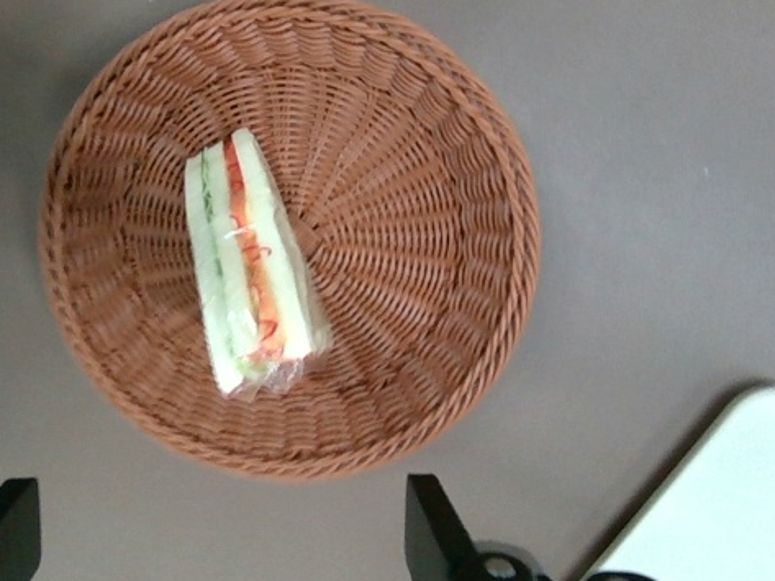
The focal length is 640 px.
Q1. Edge to edge, how wide is the basket?
A1. Approximately 28.9 centimetres.

Q2. Which has the lower depth value, the sandwich or the basket?
A2. The sandwich.

Q3. Give me the direct distance from the basket at (441, 164) to the sandwich at (251, 262).
A3. Approximately 14.5 centimetres.

